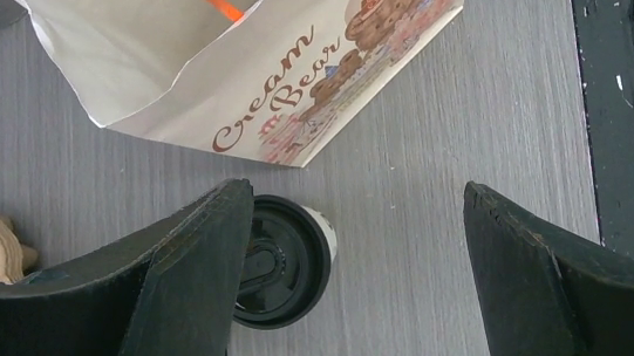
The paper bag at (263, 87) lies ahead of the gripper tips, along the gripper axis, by 8.2cm.
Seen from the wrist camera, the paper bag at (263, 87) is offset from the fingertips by 4.7cm to the left.
